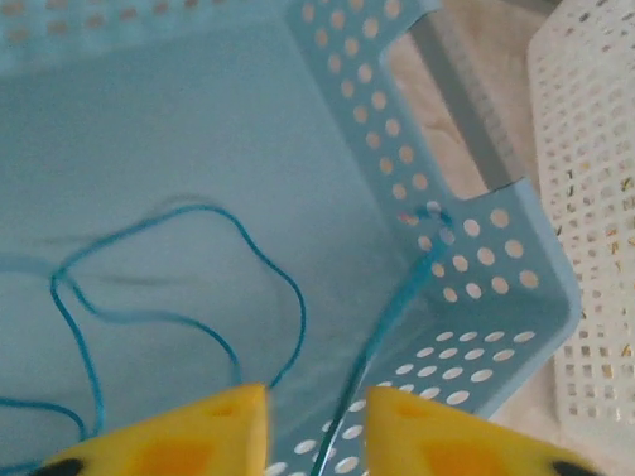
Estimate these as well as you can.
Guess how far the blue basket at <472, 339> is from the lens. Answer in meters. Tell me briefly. 0.225 m from the camera.
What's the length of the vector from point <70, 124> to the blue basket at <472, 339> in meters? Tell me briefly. It's about 0.198 m.
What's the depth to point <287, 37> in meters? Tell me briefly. Point <287, 37> sits about 0.260 m away.
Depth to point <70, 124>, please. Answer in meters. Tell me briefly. I'd say 0.205 m.
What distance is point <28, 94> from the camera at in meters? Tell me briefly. Looks like 0.200 m.
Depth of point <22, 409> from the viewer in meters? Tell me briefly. About 0.177 m.
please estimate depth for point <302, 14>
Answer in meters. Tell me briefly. Approximately 0.248 m.
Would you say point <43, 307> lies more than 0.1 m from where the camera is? Yes.
